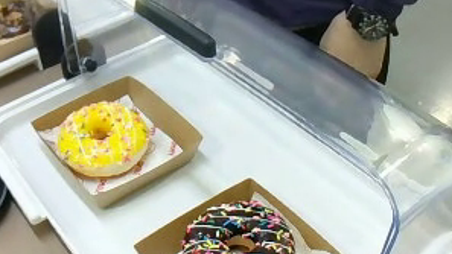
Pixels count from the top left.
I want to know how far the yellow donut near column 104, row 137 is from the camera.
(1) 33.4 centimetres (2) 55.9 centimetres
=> (2)
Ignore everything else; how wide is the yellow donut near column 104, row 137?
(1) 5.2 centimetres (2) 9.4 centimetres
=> (2)
